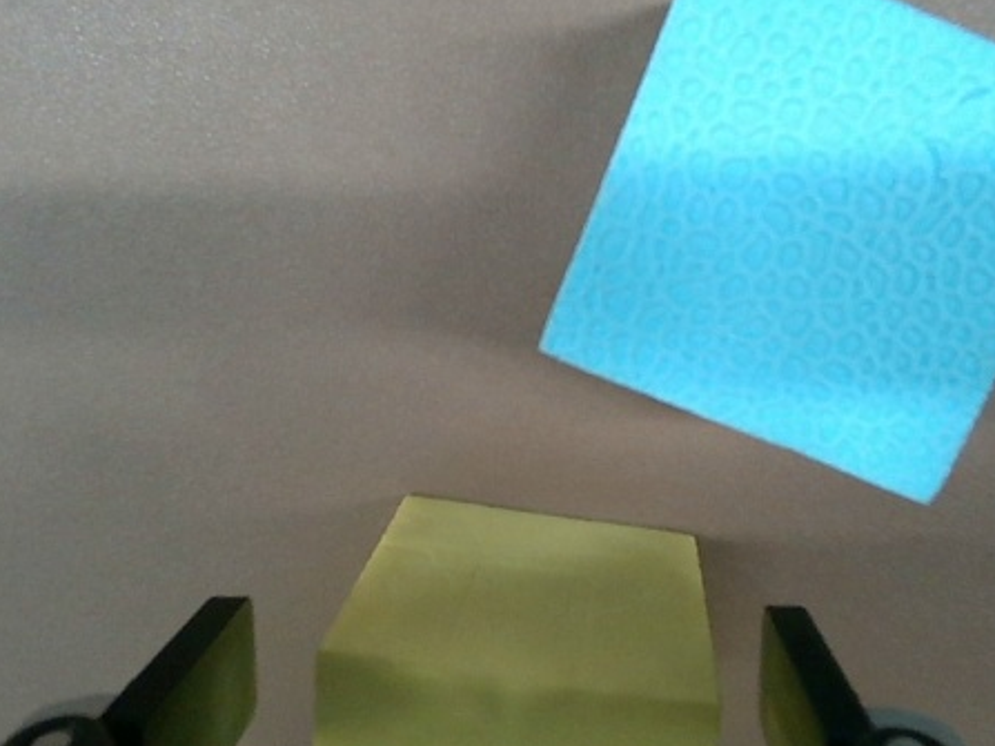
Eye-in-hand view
fingertips → the yellow block seen at [515, 691]	0.04 meters.
